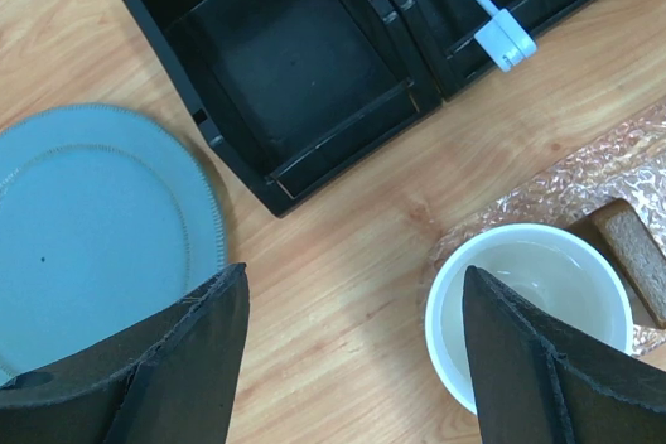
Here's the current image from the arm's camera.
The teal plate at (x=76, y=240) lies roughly 30 cm from the fingertips.
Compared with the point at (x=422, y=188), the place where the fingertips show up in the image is lower.
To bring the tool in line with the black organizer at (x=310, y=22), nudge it left.
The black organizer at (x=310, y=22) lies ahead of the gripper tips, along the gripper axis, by 25 cm.
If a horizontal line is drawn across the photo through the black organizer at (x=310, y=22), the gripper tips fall below it.
